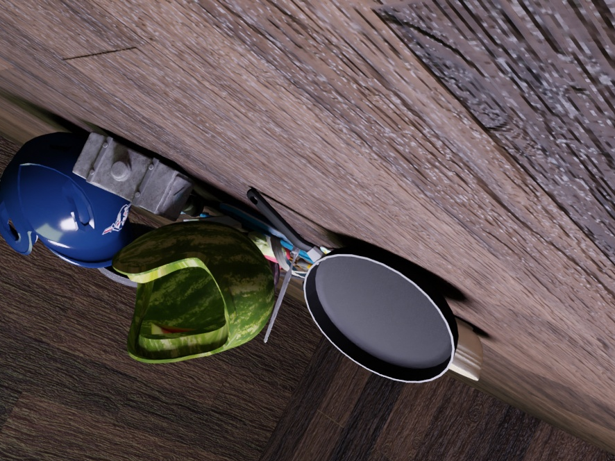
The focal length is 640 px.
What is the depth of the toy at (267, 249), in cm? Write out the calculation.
Edge pixels: (248, 234), (289, 259)
Physical size across the line of sight ≈ 9.2 cm
Apparent size = √((289 - 248)² + (259 - 234)²) = 48 px
Depth = focal length × physical size / apparent size = 640 × 9.2 / 48 = 122.7 cm
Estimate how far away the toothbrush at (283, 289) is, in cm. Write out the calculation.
Edge pixels: (272, 236), (265, 342)
Physical size across the line of sight ≈ 17.0 cm
Apparent size = √((272 - 265)² + (342 - 236)²) = 106 px
Depth = focal length × physical size / apparent size = 640 × 17.0 / 106 = 102.6 cm
